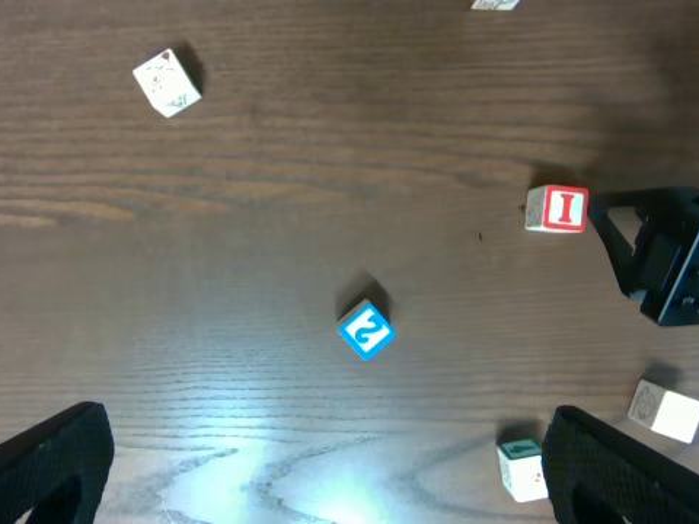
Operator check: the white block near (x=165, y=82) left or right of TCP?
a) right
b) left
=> b
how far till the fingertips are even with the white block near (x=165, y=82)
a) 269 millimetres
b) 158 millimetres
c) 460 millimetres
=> a
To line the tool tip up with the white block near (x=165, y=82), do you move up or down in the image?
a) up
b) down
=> a
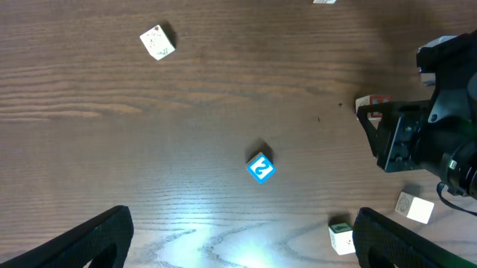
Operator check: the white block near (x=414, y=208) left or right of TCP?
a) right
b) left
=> a
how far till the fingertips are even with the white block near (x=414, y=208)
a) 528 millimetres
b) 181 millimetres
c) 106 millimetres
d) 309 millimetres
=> b
